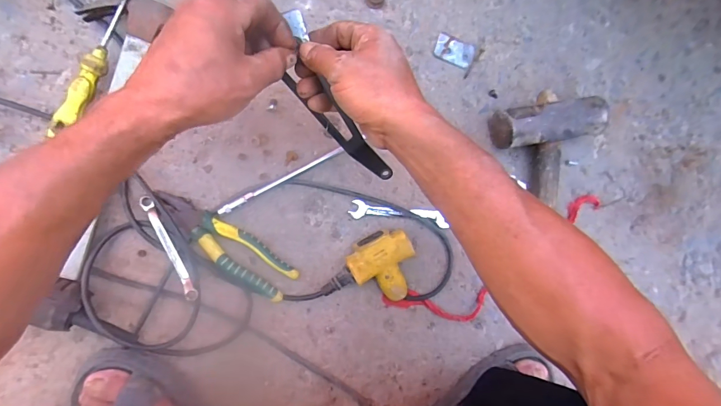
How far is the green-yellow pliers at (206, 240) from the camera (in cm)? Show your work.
Opposite edges: (166, 192), (291, 278)
Actual span across the line of sight ≈ 18.6 cm
Span in pixels = √((291 − 166)² + (278 − 192)²) = 152 px
Focal length ≈ 380 px
Distance = focal length × actual span / span in pixels = 380 × 18.6 / 152 = 46.5 cm
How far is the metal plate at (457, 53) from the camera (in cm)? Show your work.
Opposite edges: (435, 43), (473, 59)
Actual span across the line of sight ≈ 5.5 cm
Span in pixels = √((473 − 435)² + (59 − 43)²) = 41 px
Distance = focal length × actual span / span in pixels = 380 × 5.5 / 41 = 51.0 cm
